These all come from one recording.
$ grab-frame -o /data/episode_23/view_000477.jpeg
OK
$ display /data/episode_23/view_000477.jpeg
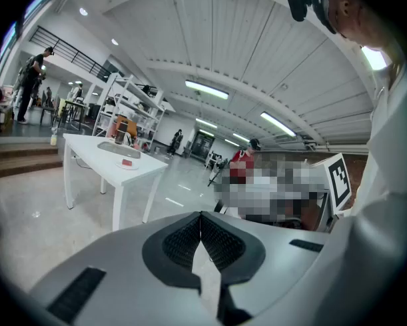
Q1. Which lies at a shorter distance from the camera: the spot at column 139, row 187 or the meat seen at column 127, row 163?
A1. The nearer one is the meat seen at column 127, row 163.

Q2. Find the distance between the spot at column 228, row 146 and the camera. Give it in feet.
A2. Roughly 16.5 feet.

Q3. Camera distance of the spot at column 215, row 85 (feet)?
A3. Approximately 7.8 feet.

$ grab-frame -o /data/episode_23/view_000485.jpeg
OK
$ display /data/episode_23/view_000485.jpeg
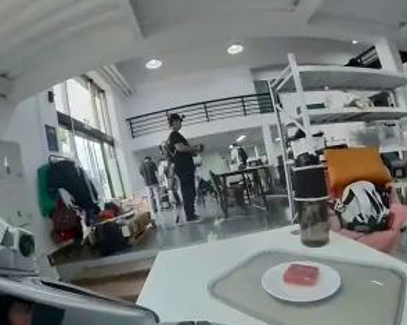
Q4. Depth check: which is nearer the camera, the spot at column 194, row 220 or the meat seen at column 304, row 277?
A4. That's the meat seen at column 304, row 277.

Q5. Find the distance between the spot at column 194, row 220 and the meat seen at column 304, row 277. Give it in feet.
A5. Looks like 11.1 feet.

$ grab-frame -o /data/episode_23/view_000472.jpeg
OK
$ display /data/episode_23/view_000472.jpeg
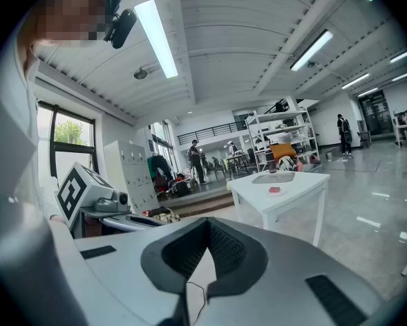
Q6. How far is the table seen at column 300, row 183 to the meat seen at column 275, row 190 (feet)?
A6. About 0.7 feet apart.

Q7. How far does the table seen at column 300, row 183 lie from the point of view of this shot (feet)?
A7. Looks like 1.7 feet.

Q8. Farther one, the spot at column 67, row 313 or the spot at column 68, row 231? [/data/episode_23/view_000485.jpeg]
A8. The spot at column 68, row 231, I'd say.

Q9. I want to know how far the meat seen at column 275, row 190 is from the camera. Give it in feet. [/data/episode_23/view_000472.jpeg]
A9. Estimated at 1.8 feet.

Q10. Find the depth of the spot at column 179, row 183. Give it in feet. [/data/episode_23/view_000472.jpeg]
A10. It's about 9.9 feet away.

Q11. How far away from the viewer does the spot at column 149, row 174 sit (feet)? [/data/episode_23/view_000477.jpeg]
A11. The spot at column 149, row 174 sits about 2.0 feet away.

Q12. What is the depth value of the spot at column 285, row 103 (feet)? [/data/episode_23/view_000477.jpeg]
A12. Depth: 6.0 feet.

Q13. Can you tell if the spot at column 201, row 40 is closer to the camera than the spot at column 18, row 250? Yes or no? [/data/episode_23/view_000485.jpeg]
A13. no

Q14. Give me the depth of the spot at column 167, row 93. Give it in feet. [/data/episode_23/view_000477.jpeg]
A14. It's roughly 12.1 feet from the lens.

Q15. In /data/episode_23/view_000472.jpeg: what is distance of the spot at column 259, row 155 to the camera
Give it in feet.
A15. The camera is 8.8 feet from the spot at column 259, row 155.

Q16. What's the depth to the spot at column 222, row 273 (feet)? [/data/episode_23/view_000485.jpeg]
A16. Around 1.5 feet.

